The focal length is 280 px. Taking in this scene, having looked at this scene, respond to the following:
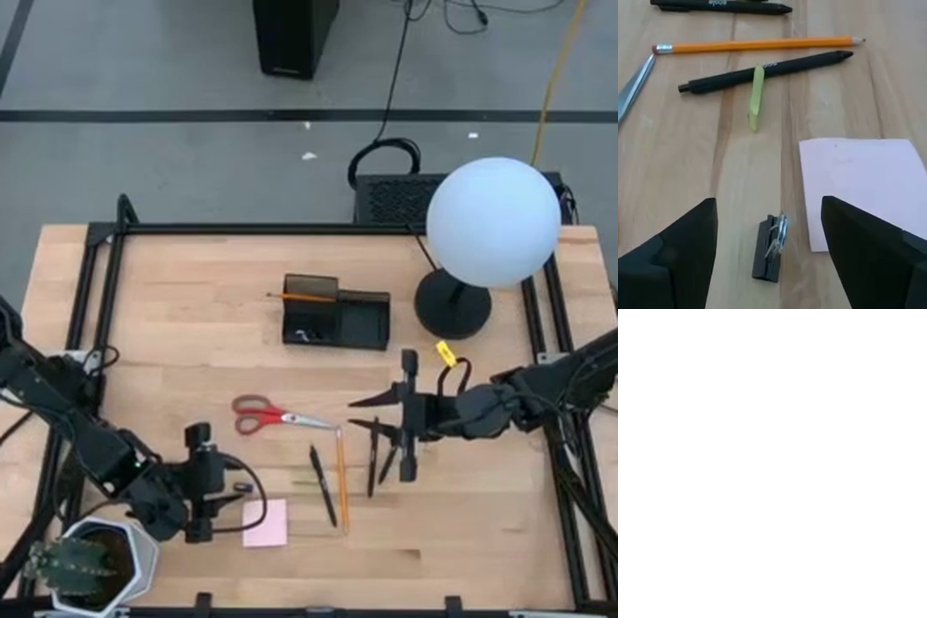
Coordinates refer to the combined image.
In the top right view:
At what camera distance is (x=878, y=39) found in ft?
0.845

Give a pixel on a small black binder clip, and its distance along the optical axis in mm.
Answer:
(770, 250), 161 mm

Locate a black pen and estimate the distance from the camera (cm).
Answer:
(769,70), 22.7 cm

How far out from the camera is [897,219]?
0.552 ft

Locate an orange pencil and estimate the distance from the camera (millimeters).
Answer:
[757, 43], 245 millimeters

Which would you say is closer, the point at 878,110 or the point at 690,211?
the point at 690,211

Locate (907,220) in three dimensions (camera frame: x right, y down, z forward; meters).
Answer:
(0.077, 0.038, 0.168)

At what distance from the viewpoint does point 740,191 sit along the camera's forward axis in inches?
7.21

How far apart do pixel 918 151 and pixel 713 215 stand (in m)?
0.165

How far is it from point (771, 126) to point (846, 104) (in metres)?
0.062

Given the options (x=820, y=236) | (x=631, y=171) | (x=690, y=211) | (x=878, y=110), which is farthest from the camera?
(x=878, y=110)

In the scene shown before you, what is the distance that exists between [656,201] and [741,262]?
2.69 inches

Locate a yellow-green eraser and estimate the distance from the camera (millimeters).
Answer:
(757, 96), 198 millimeters

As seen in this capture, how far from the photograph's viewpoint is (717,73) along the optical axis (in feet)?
0.771

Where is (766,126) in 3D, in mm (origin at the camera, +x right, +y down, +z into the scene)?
(-5, -21, 209)

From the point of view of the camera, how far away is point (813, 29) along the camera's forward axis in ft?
0.865

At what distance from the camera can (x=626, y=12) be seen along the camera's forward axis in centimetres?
27.5

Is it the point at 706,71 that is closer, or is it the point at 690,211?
the point at 690,211

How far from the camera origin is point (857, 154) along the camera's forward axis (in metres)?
0.193

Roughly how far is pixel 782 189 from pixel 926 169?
9.7 centimetres

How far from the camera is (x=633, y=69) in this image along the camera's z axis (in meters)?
0.236
